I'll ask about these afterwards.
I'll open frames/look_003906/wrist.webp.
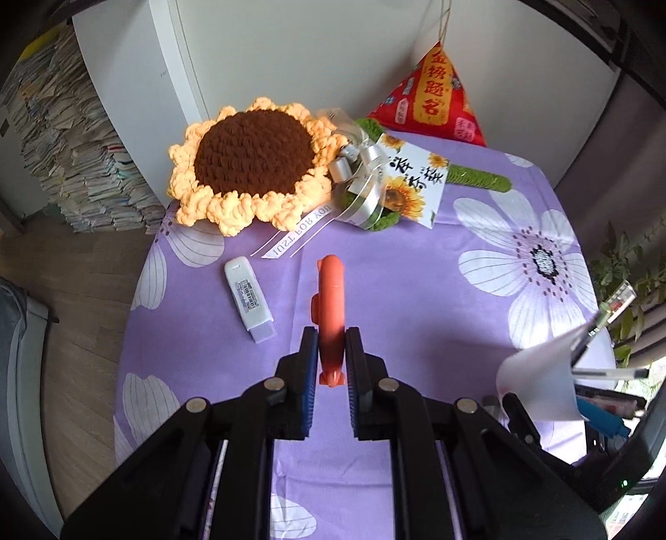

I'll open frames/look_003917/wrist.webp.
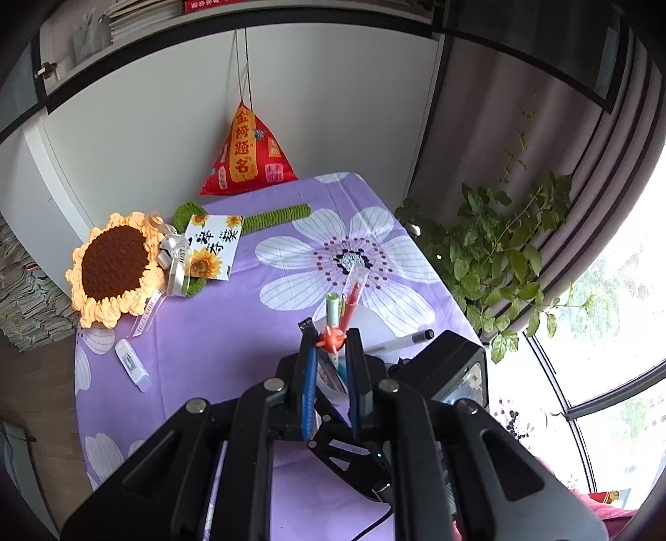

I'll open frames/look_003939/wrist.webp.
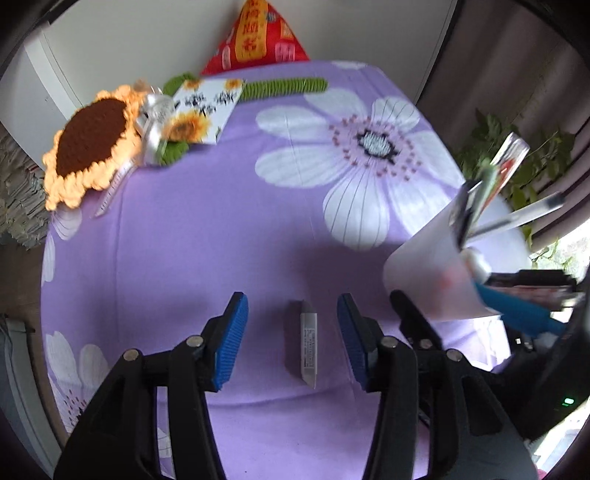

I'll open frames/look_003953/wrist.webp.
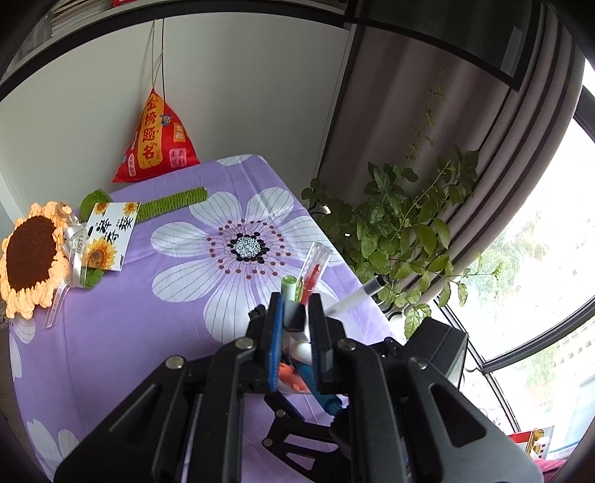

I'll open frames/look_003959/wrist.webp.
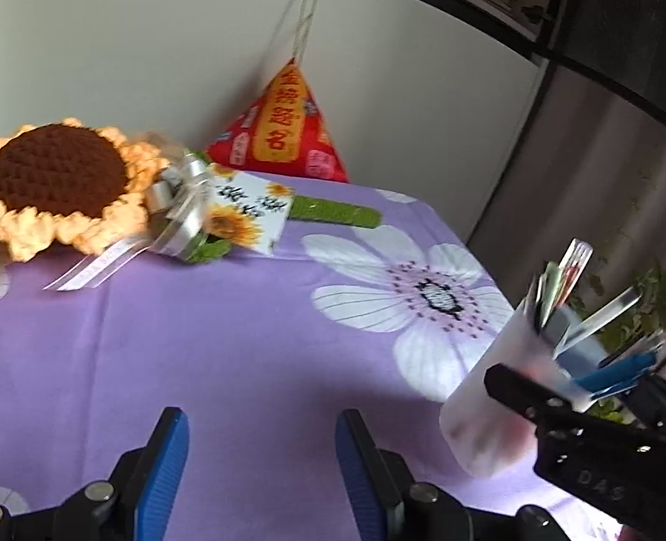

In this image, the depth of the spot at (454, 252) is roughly 17.5 in.
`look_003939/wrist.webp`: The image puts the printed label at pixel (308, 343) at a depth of 5.5 in.
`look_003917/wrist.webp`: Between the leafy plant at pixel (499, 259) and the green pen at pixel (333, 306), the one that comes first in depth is the green pen.
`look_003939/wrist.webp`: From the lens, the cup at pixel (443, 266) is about 3.8 in away.
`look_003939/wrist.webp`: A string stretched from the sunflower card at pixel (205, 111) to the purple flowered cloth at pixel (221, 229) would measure 5.4 in.
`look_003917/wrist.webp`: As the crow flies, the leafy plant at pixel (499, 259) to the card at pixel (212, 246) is 23.9 in.
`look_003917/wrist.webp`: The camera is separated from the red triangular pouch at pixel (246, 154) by 17.0 in.
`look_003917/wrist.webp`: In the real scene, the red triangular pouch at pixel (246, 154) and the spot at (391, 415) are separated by 19.3 in, point to point.
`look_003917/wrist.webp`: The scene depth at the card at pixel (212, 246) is 12.6 in.
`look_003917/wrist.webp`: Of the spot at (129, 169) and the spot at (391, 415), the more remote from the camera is the spot at (129, 169).
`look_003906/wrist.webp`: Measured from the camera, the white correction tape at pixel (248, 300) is 7.8 in away.
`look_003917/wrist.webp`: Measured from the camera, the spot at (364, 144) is 26.5 in away.
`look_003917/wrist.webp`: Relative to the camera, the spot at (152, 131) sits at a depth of 15.3 in.
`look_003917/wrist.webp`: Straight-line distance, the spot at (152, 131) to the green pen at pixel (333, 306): 22.7 in.
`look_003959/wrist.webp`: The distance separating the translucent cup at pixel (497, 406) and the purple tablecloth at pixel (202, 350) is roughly 7.0 in.
